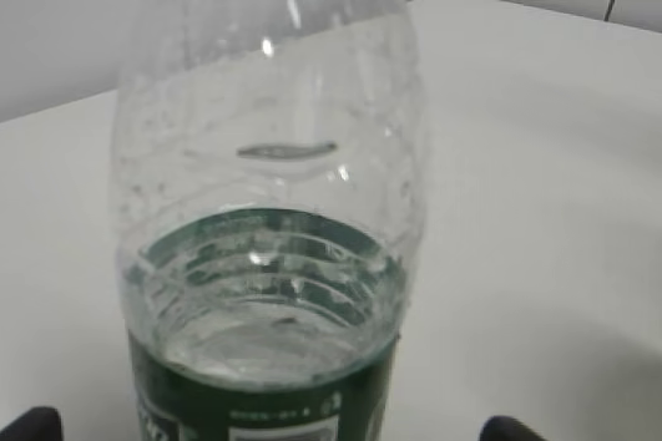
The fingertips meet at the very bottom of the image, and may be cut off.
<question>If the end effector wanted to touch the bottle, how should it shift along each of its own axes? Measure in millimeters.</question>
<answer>15 millimeters right, 11 millimeters up and 266 millimeters forward</answer>
